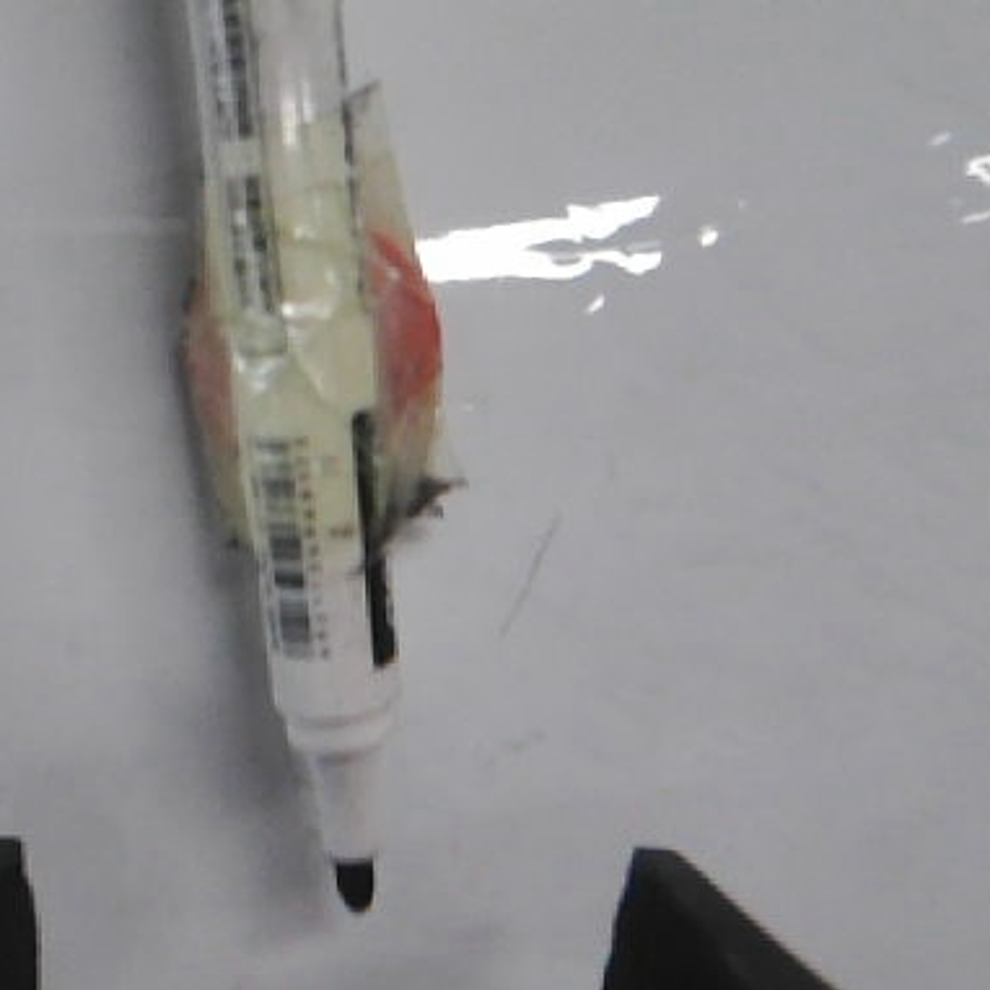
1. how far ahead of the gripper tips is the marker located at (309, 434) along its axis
around 0.031 m
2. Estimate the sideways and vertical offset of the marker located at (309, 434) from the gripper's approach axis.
left by 0.001 m / up by 0.039 m
